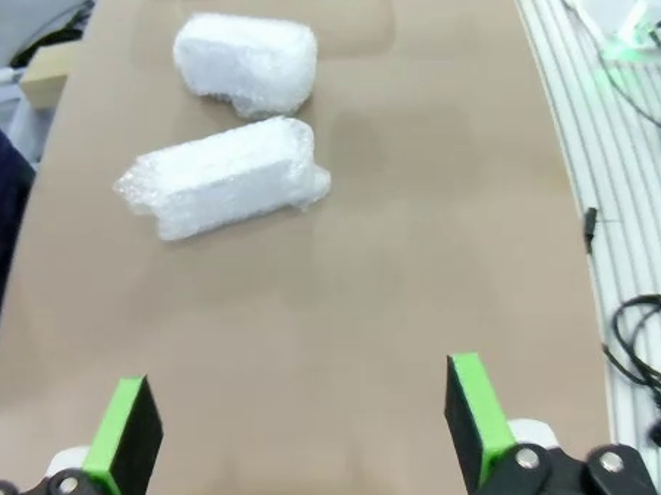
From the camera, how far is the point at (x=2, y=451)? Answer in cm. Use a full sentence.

The depth of the point at (x=2, y=451) is 41.9cm.

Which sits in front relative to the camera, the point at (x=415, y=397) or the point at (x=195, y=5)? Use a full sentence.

Of the point at (x=415, y=397) and the point at (x=195, y=5), the one in front from the camera's view is the point at (x=415, y=397).

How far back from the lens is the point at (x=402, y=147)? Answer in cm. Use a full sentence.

The camera is separated from the point at (x=402, y=147) by 54.8cm.

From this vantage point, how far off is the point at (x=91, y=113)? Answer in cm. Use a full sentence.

The z-distance from the camera to the point at (x=91, y=113) is 58.1cm.

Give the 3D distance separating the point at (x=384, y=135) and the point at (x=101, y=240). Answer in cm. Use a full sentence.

The straight-line distance between the point at (x=384, y=135) and the point at (x=101, y=240) is 31.6cm.

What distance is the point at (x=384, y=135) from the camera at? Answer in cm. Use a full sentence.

The camera is separated from the point at (x=384, y=135) by 55.5cm.

